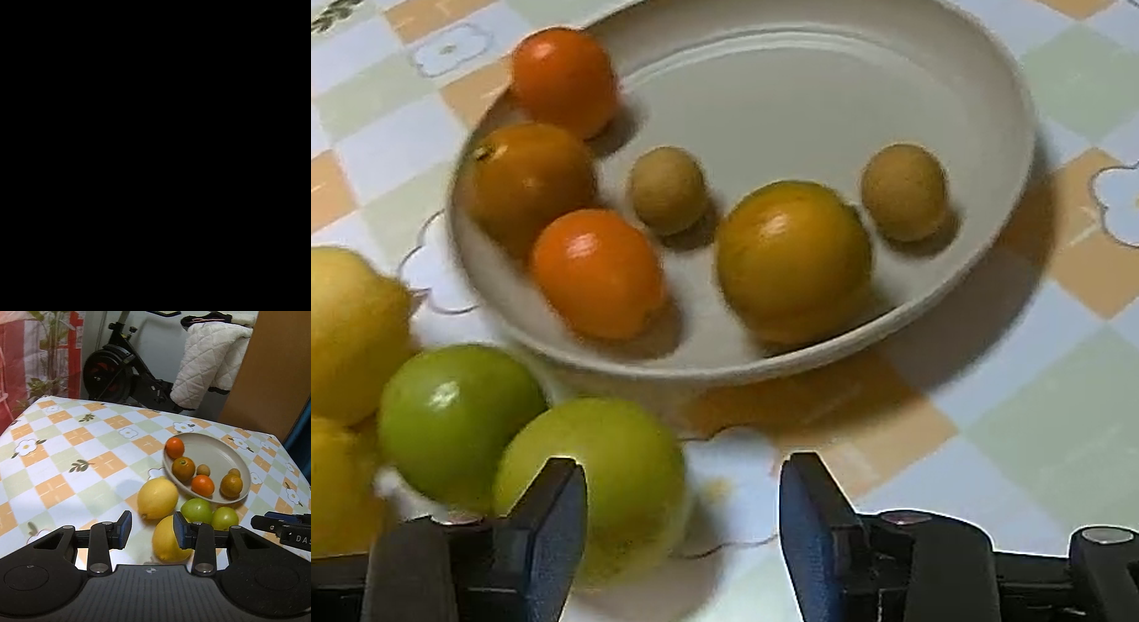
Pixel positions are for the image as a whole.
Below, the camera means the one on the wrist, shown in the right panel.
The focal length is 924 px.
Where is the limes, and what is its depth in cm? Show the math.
Location: (466, 425)
Edges: (414, 491), (494, 347)
Span in the image = √((494 - 414)² + (491 - 347)²) = 165 px
Actual span ≈ 4.4 cm
Distance = focal length × actual span / span in the image = 924 × 4.4 / 165 = 24.6 cm
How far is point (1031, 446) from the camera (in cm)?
22.5
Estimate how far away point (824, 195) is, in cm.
24.2
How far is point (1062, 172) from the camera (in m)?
0.29
